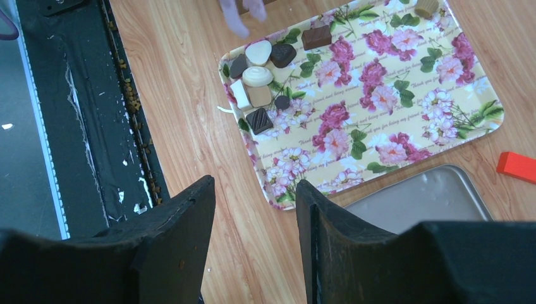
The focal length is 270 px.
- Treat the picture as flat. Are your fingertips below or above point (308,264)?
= above
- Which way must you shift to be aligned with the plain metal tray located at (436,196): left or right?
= right
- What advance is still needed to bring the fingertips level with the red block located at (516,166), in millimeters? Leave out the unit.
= 102
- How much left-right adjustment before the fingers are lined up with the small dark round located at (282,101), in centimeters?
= right 2.6
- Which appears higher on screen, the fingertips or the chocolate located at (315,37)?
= the chocolate located at (315,37)
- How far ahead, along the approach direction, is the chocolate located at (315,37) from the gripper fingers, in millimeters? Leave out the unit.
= 245
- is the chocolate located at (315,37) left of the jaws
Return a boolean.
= false
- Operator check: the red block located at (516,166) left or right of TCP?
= right
